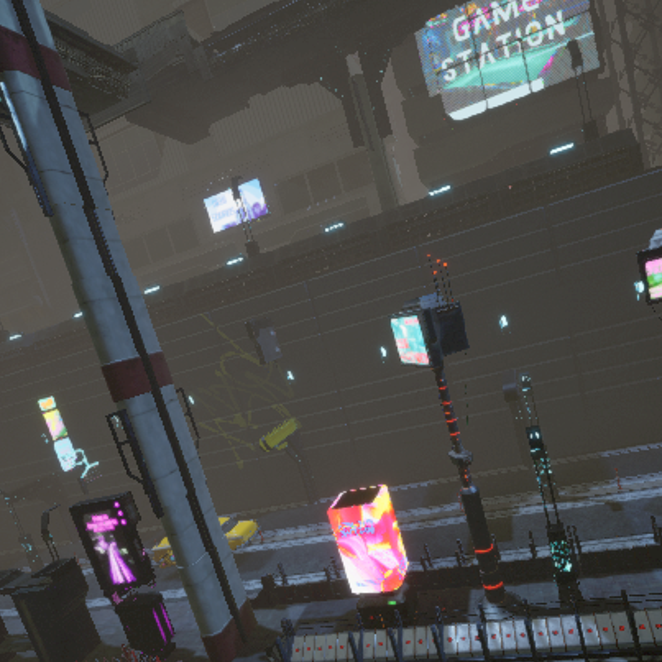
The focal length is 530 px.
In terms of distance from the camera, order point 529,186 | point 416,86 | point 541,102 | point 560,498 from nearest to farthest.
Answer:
point 560,498 → point 529,186 → point 541,102 → point 416,86

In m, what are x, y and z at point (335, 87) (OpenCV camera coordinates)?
(0.39, -12.72, 30.56)

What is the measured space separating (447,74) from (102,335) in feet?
93.6

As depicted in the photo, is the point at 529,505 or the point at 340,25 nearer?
the point at 529,505

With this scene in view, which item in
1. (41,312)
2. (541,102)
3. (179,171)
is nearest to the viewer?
(541,102)

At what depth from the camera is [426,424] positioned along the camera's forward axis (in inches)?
1063

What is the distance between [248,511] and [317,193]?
25235 mm

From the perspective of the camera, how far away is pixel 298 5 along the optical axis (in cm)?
2729

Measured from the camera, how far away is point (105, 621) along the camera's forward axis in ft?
70.5

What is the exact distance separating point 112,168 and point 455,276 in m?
36.2

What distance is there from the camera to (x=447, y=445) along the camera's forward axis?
88.3 ft

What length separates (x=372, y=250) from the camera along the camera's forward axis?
2745 centimetres

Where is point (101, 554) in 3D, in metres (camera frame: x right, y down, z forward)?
(-7.92, 7.78, 17.64)

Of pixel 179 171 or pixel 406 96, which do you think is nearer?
pixel 406 96

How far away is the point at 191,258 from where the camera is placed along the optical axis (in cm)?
4750

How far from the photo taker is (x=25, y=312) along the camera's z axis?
52.4m

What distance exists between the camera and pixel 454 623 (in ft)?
44.2

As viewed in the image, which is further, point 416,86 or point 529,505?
point 416,86

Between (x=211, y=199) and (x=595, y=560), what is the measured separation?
39808 mm

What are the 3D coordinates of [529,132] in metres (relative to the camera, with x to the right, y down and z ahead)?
(12.35, -11.93, 33.96)

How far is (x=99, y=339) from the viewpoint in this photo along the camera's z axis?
612 inches

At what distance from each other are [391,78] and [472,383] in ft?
218

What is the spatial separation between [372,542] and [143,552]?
9.37m
